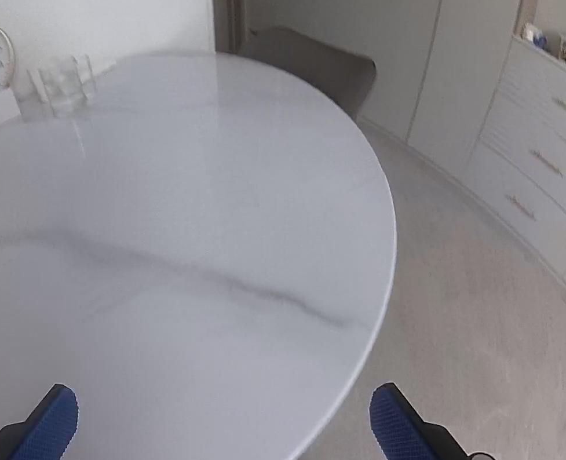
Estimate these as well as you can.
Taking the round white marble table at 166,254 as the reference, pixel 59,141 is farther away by 0.17 m.
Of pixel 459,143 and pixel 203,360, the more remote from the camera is pixel 459,143.
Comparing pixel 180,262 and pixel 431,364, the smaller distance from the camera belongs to pixel 180,262.
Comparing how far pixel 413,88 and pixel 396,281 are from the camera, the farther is pixel 413,88.
